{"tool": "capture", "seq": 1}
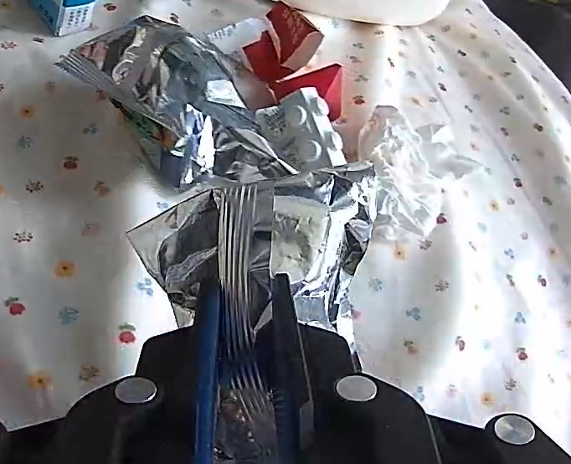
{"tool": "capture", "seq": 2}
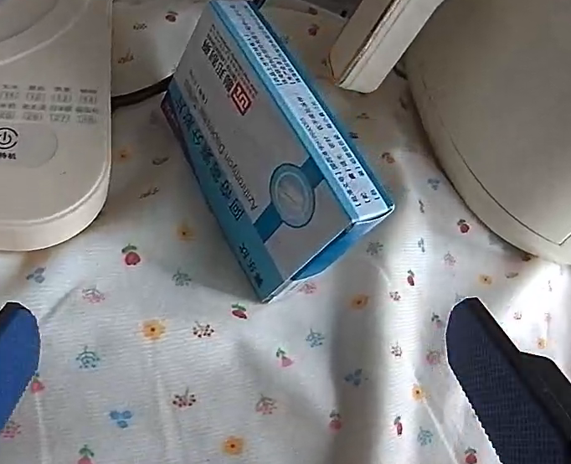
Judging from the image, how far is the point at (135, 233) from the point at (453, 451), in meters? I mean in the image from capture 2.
0.156 meters

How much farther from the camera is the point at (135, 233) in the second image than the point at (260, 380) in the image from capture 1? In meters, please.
0.077 meters

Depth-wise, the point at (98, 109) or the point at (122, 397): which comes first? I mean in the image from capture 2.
the point at (122, 397)

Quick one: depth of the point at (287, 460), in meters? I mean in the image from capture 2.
0.169 meters

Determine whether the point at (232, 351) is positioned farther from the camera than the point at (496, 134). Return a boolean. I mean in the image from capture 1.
false

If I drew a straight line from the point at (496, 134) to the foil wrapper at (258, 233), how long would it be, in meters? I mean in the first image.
0.273 meters

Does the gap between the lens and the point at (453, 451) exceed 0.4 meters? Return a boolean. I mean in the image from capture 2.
false

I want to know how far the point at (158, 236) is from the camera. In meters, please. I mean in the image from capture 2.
0.194 meters

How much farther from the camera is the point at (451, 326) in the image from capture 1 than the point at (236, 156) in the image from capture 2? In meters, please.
0.043 meters

